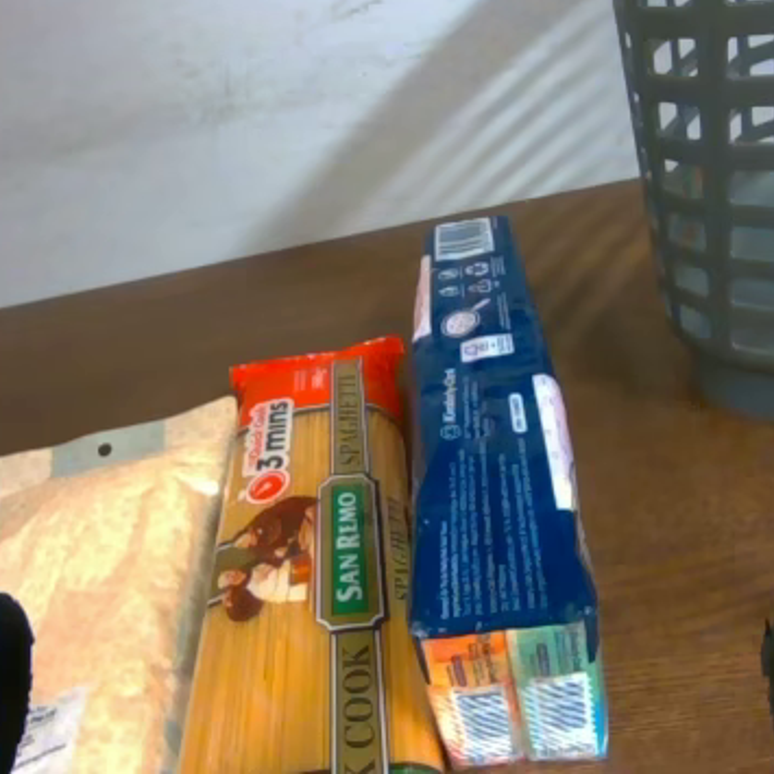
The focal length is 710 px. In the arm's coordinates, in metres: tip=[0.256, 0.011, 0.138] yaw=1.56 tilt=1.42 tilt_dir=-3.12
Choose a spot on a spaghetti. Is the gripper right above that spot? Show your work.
Spaghetti: at (323, 578)
Where the gripper would land: below the picture
Gap right in the picture ≈ -0.062 m
Gap up in the picture ≈ 0.118 m
Picture right, in the arm's axes = (cos(yaw), sin(yaw)) = (cos(1.56), sin(1.56)) = (0.011, 1.000)
Picture up, in the arm's axes = (-sin(yaw), cos(yaw)) = (-1.000, 0.011)
Move = gap right * picture right + gap up * picture up = -0.062 * (0.011, 1.000) + 0.118 * (-1.000, 0.011) = (-0.119, -0.061) m
New position = tip + move = (0.256, 0.011) + (-0.119, -0.061) = (0.137, -0.050) m
Distance to move = sqrt((-0.119)^2 + (-0.061)^2) = 0.134 m
Lined up (within 0.02 m)? 0.134 >= 0.02, so no
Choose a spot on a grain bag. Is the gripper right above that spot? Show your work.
Grain bag: at (81, 567)
Where the gripper would land: below the picture
Gap right in the picture ≈ -0.183 m
Gap up in the picture ≈ 0.153 m
Picture right, in the arm's axes = (cos(yaw), sin(yaw)) = (cos(1.56), sin(1.56)) = (0.011, 1.000)
Picture up, in the arm's axes = (-sin(yaw), cos(yaw)) = (-1.000, 0.011)
Move = gap right * picture right + gap up * picture up = -0.183 * (0.011, 1.000) + 0.153 * (-1.000, 0.011) = (-0.155, -0.181) m
New position = tip + move = (0.256, 0.011) + (-0.155, -0.181) = (0.101, -0.170) m
Distance to move = sqrt((-0.155)^2 + (-0.181)^2) = 0.238 m
Lined up (within 0.02 m)? 0.238 >= 0.02, so no
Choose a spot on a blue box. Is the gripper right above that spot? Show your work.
Blue box: at (491, 461)
Where the gripper would land: below the picture
Gap right in the picture ≈ 0.009 m
Gap up in the picture ≈ 0.120 m
Picture right, in the arm's axes = (cos(yaw), sin(yaw)) = (cos(1.56), sin(1.56)) = (0.011, 1.000)
Picture up, in the arm's axes = (-sin(yaw), cos(yaw)) = (-1.000, 0.011)
Move = gap right * picture right + gap up * picture up = 0.009 * (0.011, 1.000) + 0.120 * (-1.000, 0.011) = (-0.120, 0.010) m
New position = tip + move = (0.256, 0.011) + (-0.120, 0.010) = (0.136, 0.021) m
Distance to move = sqrt((-0.120)^2 + 0.010^2) = 0.120 m
Lined up (within 0.02 m)? 0.120 >= 0.02, so no
